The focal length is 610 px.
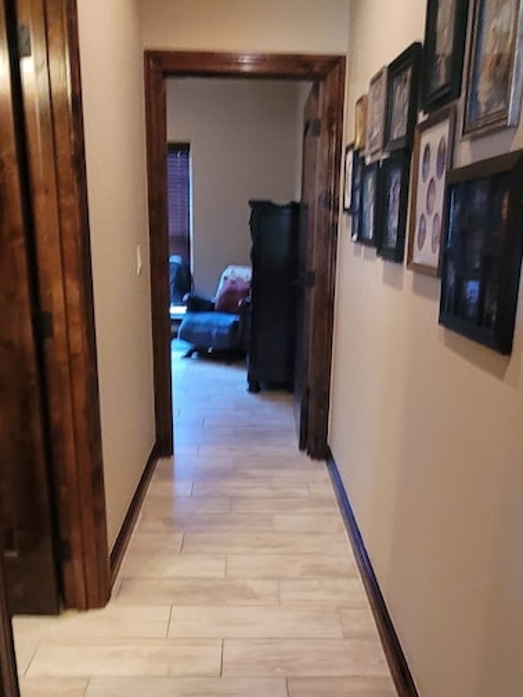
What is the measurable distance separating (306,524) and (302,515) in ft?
0.31

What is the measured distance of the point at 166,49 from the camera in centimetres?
316

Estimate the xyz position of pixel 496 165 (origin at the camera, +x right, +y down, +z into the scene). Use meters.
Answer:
(0.46, -0.35, 1.22)

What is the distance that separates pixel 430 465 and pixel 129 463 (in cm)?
159

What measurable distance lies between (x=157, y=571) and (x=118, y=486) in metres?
0.39

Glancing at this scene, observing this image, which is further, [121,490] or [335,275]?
[335,275]

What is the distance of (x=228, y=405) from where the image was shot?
179 inches

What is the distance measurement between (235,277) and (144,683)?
4.75 m

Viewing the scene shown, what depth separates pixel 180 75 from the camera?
3250 millimetres

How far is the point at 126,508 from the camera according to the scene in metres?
2.65

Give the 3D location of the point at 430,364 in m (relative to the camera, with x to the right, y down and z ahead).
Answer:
(0.45, 0.05, 1.63)

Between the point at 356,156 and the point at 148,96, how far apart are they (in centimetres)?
115

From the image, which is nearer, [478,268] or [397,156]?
[478,268]

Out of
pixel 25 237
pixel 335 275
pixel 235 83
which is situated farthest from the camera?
pixel 235 83

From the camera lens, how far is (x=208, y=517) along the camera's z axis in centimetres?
283

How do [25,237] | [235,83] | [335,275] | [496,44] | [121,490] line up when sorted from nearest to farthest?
1. [496,44]
2. [25,237]
3. [121,490]
4. [335,275]
5. [235,83]

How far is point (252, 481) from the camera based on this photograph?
322 cm

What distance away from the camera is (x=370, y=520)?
2.34 metres

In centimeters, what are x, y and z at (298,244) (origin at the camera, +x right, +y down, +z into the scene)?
(27, -75, 453)

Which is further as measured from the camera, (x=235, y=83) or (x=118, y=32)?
(x=235, y=83)

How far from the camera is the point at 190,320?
19.5 feet

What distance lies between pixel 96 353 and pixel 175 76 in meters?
1.83

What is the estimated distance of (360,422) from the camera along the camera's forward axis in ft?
8.48
